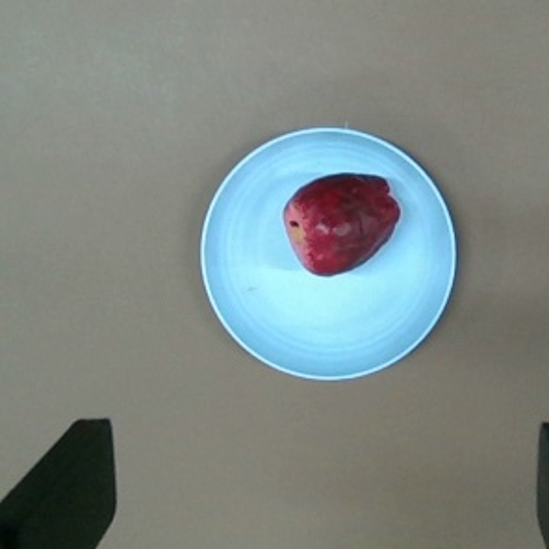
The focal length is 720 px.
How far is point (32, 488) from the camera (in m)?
0.121
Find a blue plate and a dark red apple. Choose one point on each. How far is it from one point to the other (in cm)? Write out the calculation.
Blue plate: pixel (342, 325), depth ≈ 58.1 cm
Dark red apple: pixel (338, 221), depth ≈ 49.7 cm
Difference across the image ≈ 8.7 cm
Depth difference = 58.1 − 49.7 = 8.4 cm
Distance = √(difference across the image² + depth difference²) = √(8.7² + 8.4²) = 12.1 cm
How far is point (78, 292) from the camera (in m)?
0.590
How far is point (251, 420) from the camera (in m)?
0.599
